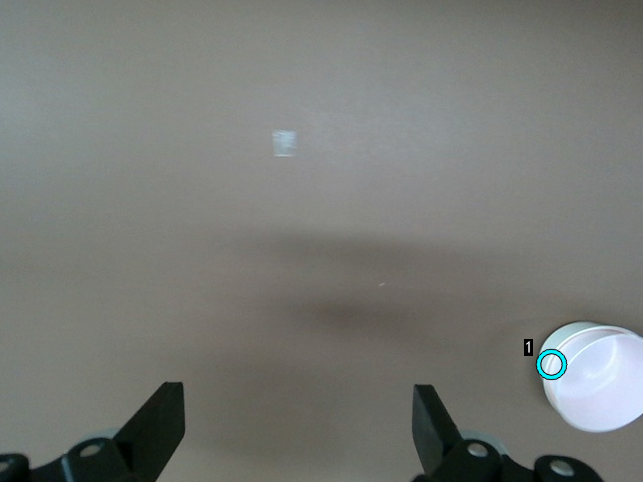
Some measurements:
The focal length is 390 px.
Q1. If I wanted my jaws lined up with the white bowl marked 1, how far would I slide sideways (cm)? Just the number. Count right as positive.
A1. 27.2

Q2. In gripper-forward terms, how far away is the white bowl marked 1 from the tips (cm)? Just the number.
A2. 27.6

